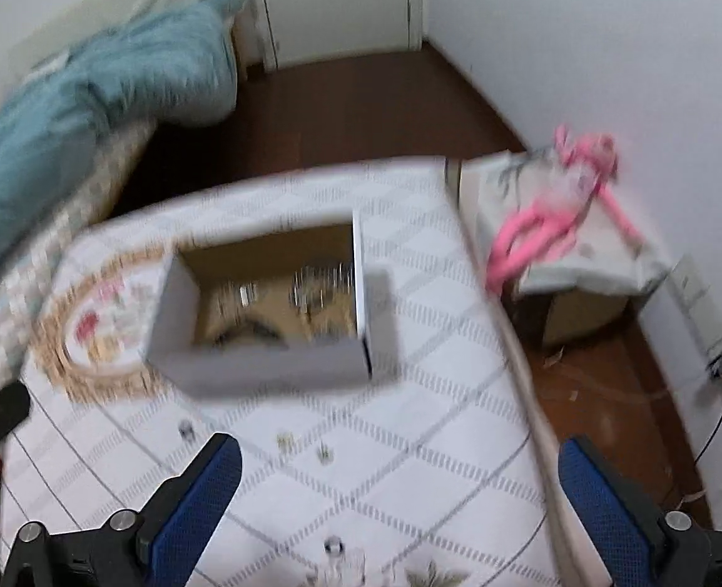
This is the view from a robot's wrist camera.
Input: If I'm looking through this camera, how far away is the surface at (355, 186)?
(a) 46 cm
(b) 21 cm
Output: a
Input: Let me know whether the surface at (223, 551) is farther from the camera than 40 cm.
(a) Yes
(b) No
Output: b
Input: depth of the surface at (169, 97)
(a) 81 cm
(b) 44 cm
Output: a
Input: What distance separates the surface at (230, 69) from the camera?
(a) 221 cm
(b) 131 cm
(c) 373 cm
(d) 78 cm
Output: b
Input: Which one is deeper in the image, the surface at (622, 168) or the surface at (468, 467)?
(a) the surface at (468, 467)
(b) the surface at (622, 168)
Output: b
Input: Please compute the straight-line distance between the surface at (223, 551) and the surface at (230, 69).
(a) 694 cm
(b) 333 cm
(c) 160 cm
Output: c
